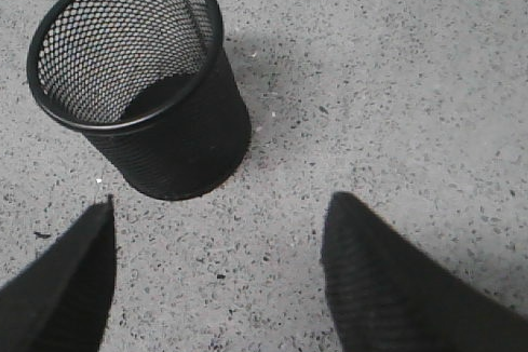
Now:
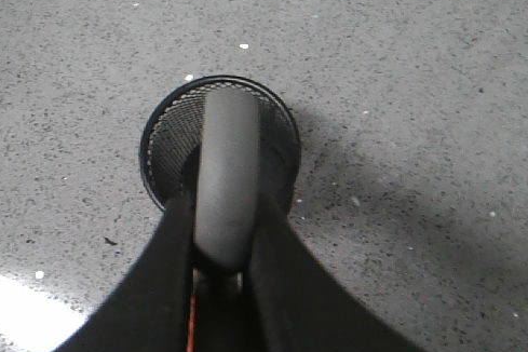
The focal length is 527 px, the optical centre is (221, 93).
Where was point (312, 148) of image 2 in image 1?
[261, 71]
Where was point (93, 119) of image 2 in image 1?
[7, 109]
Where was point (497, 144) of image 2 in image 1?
[465, 9]
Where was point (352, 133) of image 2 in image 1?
[302, 44]
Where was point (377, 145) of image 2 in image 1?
[333, 47]
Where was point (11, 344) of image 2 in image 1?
out of view
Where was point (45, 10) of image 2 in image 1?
out of view
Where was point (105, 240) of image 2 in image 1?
[35, 235]
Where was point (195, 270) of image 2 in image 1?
on the gripper
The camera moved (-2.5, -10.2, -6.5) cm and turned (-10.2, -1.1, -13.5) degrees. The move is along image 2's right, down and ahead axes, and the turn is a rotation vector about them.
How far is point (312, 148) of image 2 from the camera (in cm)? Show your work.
In image 1: (261, 71)
Lens distortion: small
Corrected for the turn = (261, 71) rotated by (10.2, 1.1, 13.5) degrees = (287, -12)
Disparity in y = -12 − 148 = -160 px
Pixels from centre = -12 − 93 = -105 px
Depth = (focal length × move down − pixels from centre × move ahead) / disparity = (527 × (-10.2) − (-105) × (-6.5)) / (-160) = (-5375.4 − 682.5) / (-160) = -6057.9 / (-160) = 37.9 cm
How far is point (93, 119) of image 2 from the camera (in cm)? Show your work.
In image 1: (7, 109)
Lens distortion: small
Corrected for the turn = (7, 109) rotated by (10.2, 1.1, 13.5) degrees = (28, -34)
Disparity in y = -34 − 119 = -153 px
Pixels from centre = -34 − 93 = -127 px
Depth = (focal length × move down − pixels from centre × move ahead) / disparity = (527 × (-10.2) − (-127) × (-6.5)) / (-153) = (-5375.4 − 825.5) / (-153) = -6200.9 / (-153) = 40.5 cm
